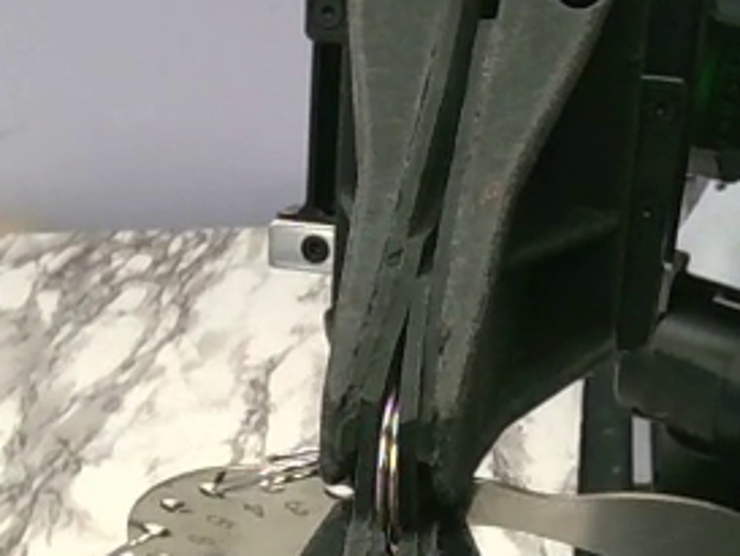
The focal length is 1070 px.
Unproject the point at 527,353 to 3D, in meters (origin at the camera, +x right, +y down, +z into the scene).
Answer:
(0.025, 0.012, 0.170)

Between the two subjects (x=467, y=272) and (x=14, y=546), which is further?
(x=14, y=546)

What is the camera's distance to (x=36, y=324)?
78.5 cm

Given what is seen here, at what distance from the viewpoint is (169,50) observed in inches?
31.61

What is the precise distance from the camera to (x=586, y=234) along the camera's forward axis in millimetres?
181

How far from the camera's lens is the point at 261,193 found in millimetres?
862

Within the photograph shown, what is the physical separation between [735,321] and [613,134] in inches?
11.62

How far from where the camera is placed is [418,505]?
13.0cm

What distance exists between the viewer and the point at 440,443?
0.131m

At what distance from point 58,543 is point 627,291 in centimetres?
49.9

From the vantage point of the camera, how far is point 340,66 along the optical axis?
0.212 meters

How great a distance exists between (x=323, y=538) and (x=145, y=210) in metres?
0.792

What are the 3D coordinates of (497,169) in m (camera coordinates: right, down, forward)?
(0.018, -0.015, 0.147)

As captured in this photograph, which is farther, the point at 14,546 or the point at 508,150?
the point at 14,546

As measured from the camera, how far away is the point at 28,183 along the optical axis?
0.897 m

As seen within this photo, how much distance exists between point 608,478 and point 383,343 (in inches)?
18.95

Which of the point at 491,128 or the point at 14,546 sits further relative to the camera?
the point at 14,546

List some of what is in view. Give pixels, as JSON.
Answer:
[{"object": "ring", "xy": [388, 459]}]
